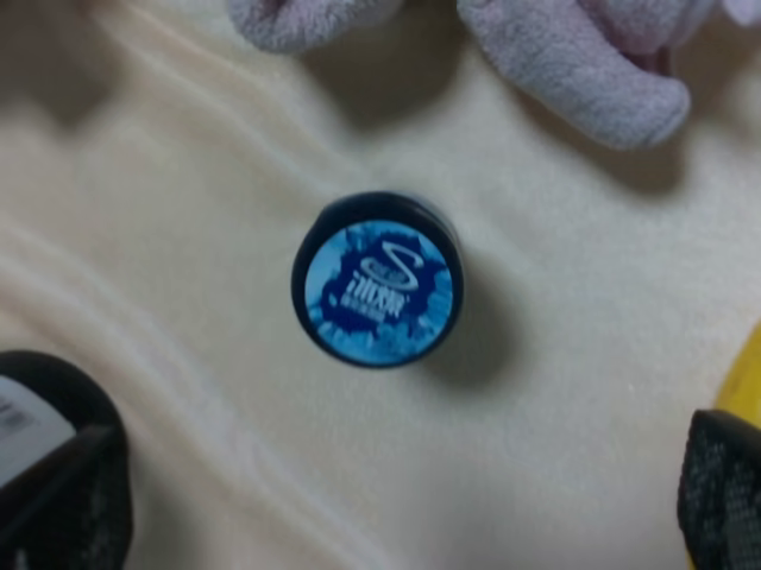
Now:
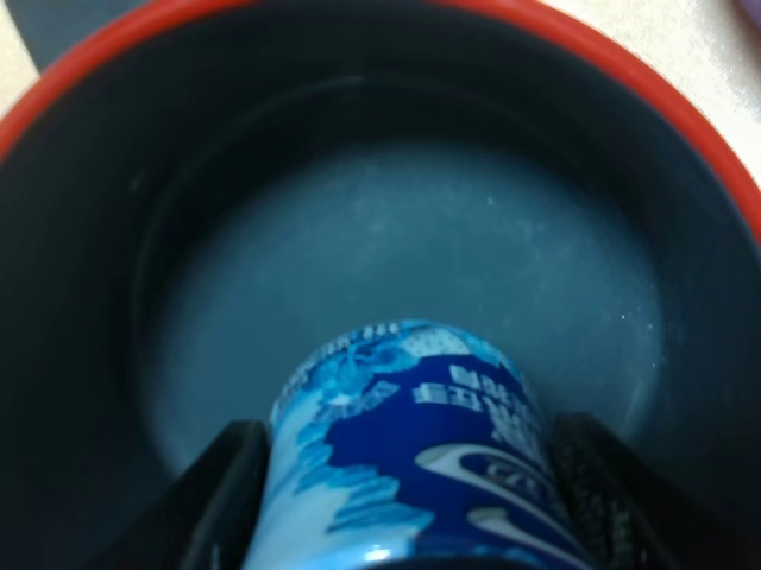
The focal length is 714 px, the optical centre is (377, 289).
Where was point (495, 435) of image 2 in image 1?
on the gripper
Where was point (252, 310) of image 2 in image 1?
out of view
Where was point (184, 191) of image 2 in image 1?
out of view
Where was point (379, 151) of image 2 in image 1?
out of view
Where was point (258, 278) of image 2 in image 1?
out of view
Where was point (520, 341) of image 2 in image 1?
out of view
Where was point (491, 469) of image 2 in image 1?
on the gripper
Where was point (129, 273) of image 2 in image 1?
out of view
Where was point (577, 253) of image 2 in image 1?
out of view
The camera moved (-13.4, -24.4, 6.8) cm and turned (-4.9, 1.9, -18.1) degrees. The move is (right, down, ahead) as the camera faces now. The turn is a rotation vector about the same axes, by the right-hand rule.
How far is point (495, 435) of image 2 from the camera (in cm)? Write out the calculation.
Match in image 1: it moves with the camera, so can't triangulate
Estimated depth ≈ 9.3 cm
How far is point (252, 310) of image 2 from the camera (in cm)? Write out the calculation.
Match in image 1: out of view, so can't triangulate
Estimated depth ≈ 18.0 cm
